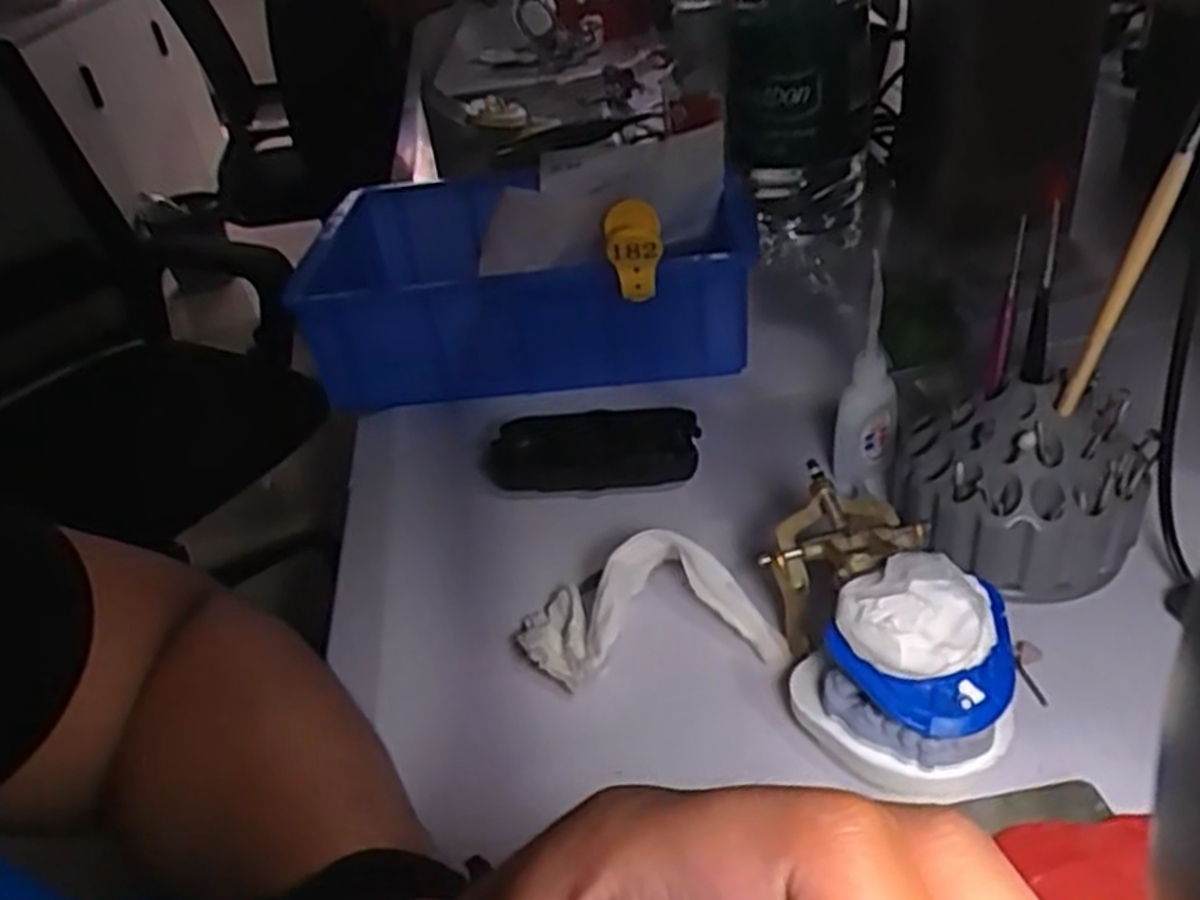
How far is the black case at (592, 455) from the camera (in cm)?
52.3
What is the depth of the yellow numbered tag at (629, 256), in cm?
54.1
